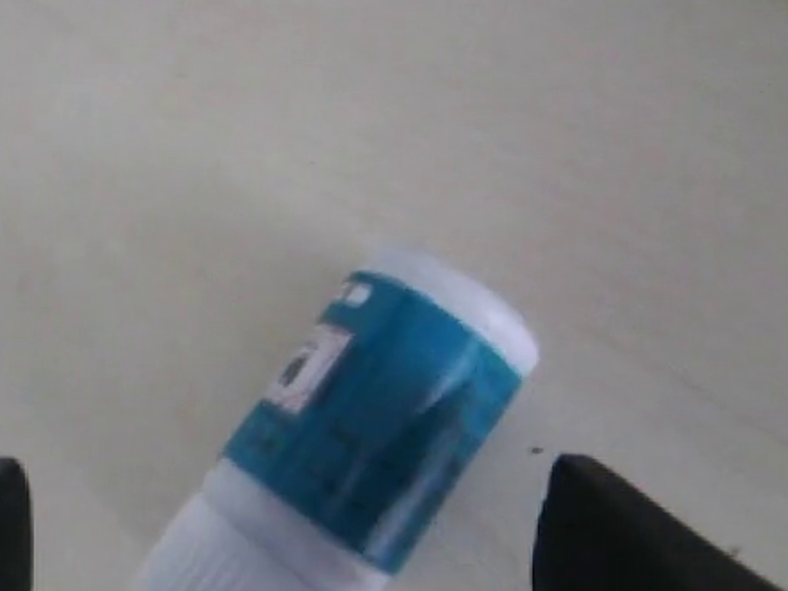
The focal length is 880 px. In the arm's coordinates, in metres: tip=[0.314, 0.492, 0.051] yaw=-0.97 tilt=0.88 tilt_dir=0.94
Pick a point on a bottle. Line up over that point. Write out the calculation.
Bottle: at (345, 468)
Going straight down, the gripper lands at: (315, 535)
Error right in the picture ≈ 0.005 m
Error up in the picture ≈ 0.010 m
Picture right, in the arm's axes = (cos(yaw), sin(yaw)) = (cos(-0.97), sin(-0.97)) = (0.565, -0.825)
Picture up, in the arm's axes = (-sin(yaw), cos(yaw)) = (0.825, 0.565)
Move = error right × picture right + error up × picture up = 0.005 × (0.565, -0.825) + 0.010 × (0.825, 0.565) = (0.011, 0.002) m
Goal = tip + move = (0.314, 0.492) + (0.011, 0.002) = (0.325, 0.494) m
Distance to move = √(0.011² + 0.002²) = 0.011 m
Lined up already (within 0.02 m)? 0.011 < 0.02, so yes
